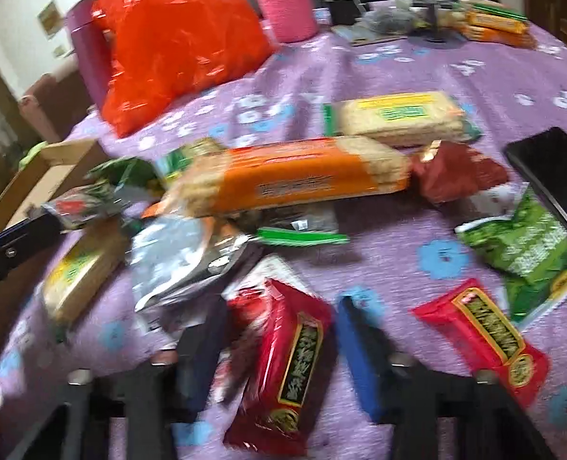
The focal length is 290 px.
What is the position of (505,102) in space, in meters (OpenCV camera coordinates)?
(0.198, -0.113, 0.188)

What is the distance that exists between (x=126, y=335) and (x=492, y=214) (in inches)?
8.82

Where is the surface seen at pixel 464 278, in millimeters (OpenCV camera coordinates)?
(87, 24, 121)

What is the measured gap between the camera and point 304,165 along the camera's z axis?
127mm

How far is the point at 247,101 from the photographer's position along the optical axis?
10.65 inches

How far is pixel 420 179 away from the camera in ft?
0.45

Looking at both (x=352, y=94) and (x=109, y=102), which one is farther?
(x=109, y=102)

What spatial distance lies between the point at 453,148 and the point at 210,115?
0.799 feet

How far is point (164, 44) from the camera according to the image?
0.955ft

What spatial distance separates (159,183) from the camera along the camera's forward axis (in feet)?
0.64

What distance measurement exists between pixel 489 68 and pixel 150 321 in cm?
38.0

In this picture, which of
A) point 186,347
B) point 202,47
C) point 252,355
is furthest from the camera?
point 202,47

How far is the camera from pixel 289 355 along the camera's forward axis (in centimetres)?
9.9

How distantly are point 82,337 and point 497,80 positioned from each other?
16.52 inches

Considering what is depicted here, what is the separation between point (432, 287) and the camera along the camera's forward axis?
0.12 metres

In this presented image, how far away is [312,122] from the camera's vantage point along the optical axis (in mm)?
222

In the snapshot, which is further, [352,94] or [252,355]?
[352,94]

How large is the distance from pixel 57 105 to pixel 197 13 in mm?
1249

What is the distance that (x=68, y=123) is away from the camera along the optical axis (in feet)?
3.56

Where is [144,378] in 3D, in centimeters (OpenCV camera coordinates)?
(-3.8, 4.1, 6.6)

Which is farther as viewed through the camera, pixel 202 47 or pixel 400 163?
pixel 202 47

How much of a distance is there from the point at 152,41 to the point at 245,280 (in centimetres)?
32.7

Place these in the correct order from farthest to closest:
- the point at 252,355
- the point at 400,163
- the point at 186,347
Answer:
the point at 400,163 > the point at 252,355 > the point at 186,347
